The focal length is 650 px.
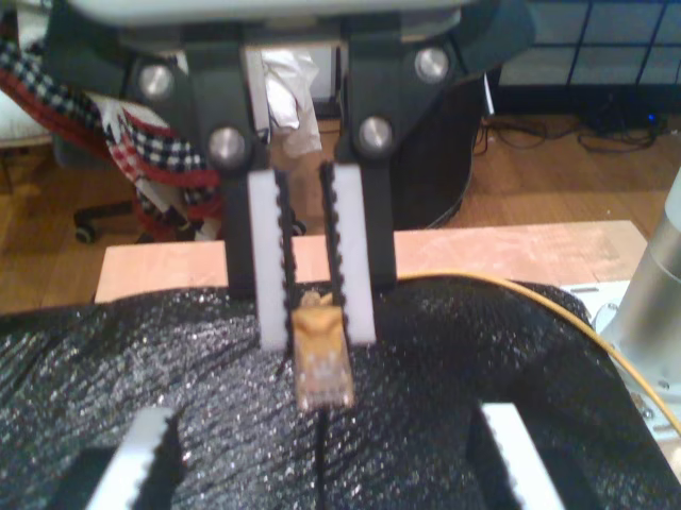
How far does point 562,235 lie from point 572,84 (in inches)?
89.38

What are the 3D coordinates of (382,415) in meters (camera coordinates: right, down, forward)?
(0.029, 0.110, 0.458)

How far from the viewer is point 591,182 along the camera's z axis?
2449mm

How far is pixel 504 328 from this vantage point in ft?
1.738

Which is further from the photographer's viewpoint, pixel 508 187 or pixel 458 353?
pixel 508 187

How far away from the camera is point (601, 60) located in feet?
8.996

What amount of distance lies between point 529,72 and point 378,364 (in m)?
2.513

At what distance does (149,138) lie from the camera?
1.048m

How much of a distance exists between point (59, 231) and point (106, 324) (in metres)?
1.693

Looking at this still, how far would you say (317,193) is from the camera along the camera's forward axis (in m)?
2.158

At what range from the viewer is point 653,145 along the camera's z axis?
2677mm

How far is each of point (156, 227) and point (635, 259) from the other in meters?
0.882

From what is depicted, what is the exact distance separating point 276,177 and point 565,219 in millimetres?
2257

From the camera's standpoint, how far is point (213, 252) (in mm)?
721

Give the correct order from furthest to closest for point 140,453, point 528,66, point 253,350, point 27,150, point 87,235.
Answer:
1. point 528,66
2. point 27,150
3. point 87,235
4. point 253,350
5. point 140,453

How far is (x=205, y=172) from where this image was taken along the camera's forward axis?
3.663 ft

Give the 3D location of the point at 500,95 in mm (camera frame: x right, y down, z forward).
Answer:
(677, -704, 2782)

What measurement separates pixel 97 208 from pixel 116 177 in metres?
0.334

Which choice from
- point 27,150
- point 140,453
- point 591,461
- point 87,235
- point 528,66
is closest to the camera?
point 140,453

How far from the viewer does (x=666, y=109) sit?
2.942 metres

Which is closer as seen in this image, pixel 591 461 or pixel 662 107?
pixel 591 461

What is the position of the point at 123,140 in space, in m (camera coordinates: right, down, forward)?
(-0.366, -0.201, 1.099)

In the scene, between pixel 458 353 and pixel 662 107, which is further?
pixel 662 107
